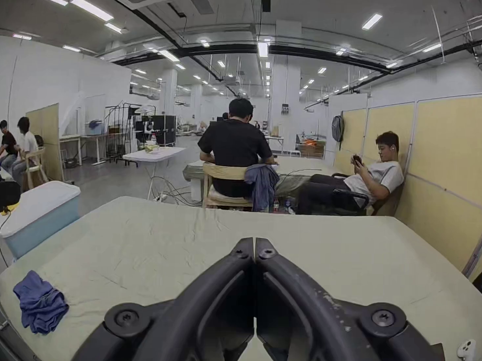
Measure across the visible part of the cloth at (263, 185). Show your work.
Real size ≈ 33.3 cm
Edges: (257, 164), (269, 206)
Apparent size = sqrt((269 - 257)^2 + (206 - 164)^2) = 44 px
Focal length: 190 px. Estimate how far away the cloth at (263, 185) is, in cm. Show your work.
Distance = focal length * real size / apparent size = 190 * 33.3 / 44 = 143.8 cm
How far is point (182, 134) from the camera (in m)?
7.690
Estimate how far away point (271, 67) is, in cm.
643.1
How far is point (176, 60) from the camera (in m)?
5.723
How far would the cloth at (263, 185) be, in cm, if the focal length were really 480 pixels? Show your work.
Distance = focal length * real size / apparent size = 480 * 33.3 / 44 = 363.3 cm
